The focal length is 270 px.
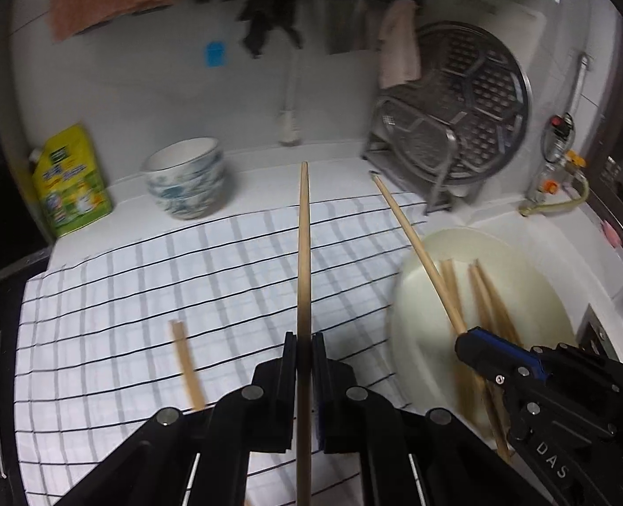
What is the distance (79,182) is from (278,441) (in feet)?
1.607

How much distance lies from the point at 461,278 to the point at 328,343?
21.1cm

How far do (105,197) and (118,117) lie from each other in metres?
0.143

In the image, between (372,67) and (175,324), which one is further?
(372,67)

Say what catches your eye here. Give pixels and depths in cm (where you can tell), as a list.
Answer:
- long wooden chopstick (304,250): 15.1 cm
- yellow-green refill pouch (69,184)
- round steamer tray (459,122): 36.5 cm
- checked cloth (127,312): 26.6 cm
- cream plate (422,322): 28.4 cm

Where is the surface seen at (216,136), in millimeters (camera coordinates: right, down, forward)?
(-167, -209, 430)

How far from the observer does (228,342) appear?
0.871 ft

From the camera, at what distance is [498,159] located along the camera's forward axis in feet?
1.062

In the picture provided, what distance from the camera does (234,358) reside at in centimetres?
25.4

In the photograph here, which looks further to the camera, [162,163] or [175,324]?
[162,163]

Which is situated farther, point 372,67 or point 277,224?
point 372,67

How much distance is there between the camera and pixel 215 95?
37.5 cm

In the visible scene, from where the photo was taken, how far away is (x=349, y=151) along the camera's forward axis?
57.5 centimetres

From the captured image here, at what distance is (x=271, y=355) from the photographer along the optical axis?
264 millimetres

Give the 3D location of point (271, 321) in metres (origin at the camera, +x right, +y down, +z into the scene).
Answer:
(-0.044, 0.075, 0.291)

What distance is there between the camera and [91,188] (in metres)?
0.339

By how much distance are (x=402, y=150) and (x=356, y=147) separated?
4.85 inches

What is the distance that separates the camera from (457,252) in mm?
350
